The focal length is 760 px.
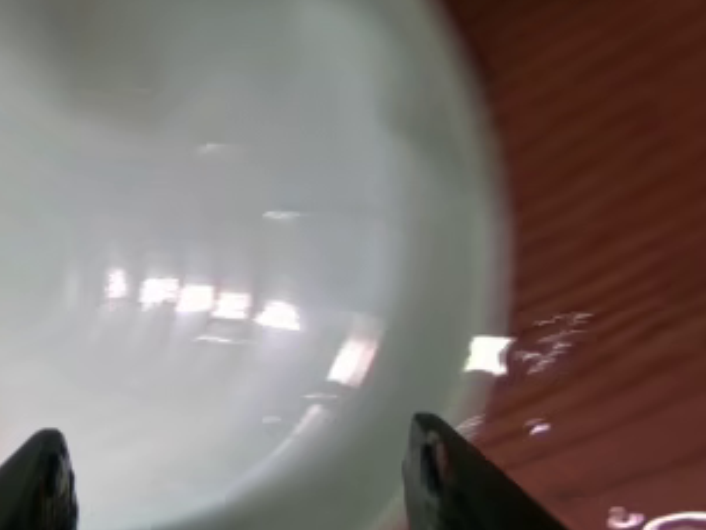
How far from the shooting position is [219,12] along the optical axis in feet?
0.401

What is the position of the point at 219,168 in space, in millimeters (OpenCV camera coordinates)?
(-25, -18, 136)

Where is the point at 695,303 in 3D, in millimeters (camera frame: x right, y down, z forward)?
(65, 7, 160)

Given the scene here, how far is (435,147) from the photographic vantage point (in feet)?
0.454

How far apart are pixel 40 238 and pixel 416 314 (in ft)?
0.250

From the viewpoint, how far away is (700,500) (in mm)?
186

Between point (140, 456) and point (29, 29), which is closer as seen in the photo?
point (29, 29)

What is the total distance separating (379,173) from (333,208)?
11 mm

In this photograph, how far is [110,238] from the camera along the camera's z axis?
0.142 meters

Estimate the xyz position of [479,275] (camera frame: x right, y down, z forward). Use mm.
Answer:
(23, 2, 152)

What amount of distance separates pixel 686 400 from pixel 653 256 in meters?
0.036

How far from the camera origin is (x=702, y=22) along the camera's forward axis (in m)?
0.132

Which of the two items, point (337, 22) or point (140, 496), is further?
point (140, 496)

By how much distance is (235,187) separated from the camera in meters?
0.138

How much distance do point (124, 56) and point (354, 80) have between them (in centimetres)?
4.0

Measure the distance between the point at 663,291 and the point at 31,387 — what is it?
0.428ft

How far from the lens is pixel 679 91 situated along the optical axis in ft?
0.452

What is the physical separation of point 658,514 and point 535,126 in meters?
0.100

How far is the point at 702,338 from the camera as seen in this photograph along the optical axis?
164 millimetres

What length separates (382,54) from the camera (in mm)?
129
